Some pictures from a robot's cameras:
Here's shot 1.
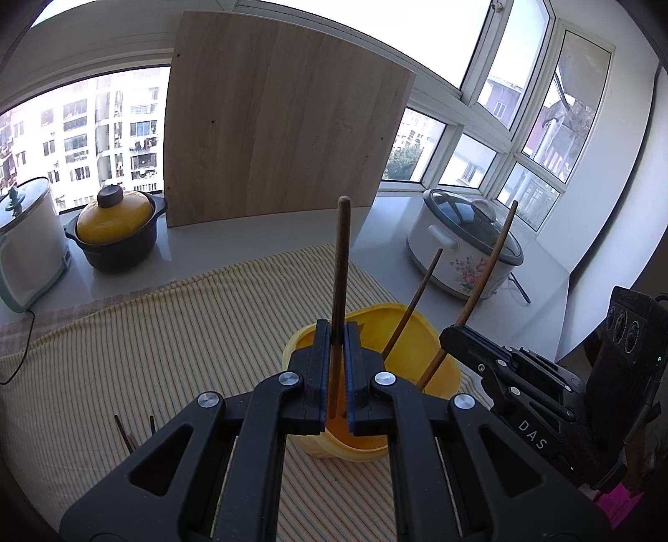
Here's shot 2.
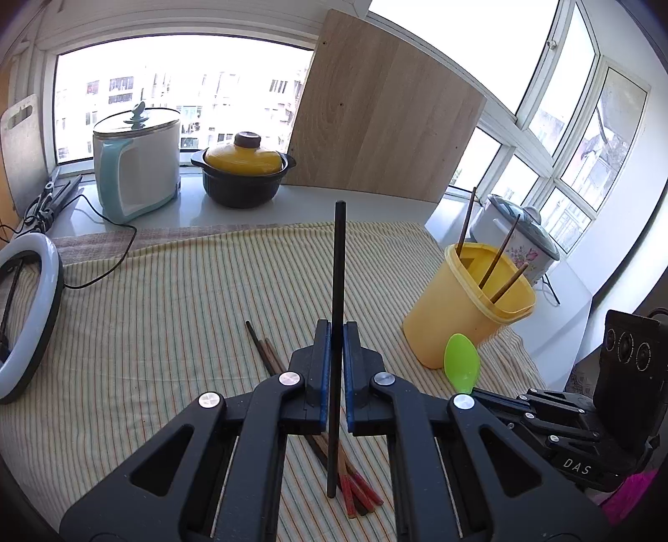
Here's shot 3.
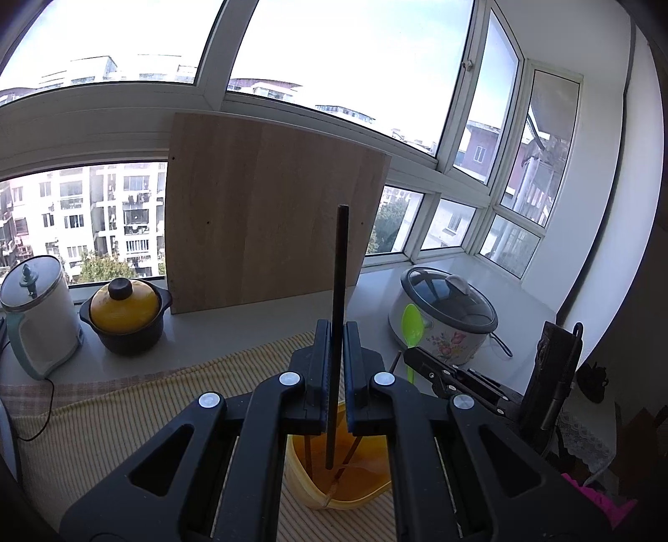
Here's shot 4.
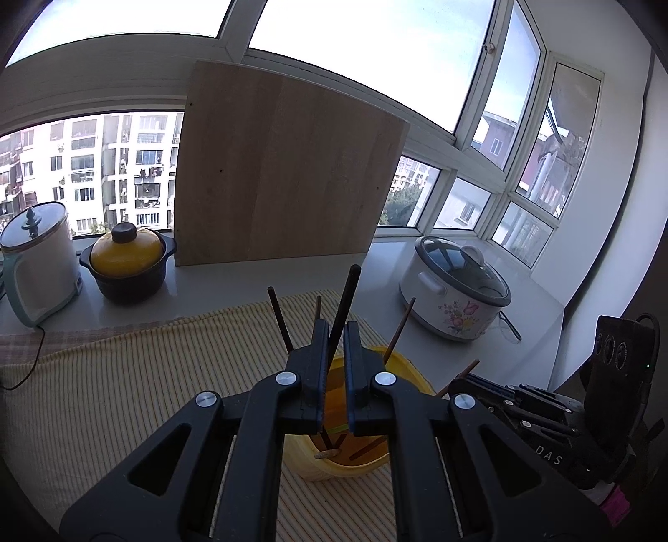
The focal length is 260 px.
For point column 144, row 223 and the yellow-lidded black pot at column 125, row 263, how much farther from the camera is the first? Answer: 15.6 cm
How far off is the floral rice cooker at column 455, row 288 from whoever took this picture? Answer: 45.7 cm
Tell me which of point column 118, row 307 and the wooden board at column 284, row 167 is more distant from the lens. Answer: the wooden board at column 284, row 167
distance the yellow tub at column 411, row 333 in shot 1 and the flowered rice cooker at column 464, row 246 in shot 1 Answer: 26.7 cm
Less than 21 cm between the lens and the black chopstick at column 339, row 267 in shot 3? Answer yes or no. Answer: yes
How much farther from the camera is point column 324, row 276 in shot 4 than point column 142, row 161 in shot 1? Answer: 22.7 cm
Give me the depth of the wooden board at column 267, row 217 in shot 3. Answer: 51.4 cm
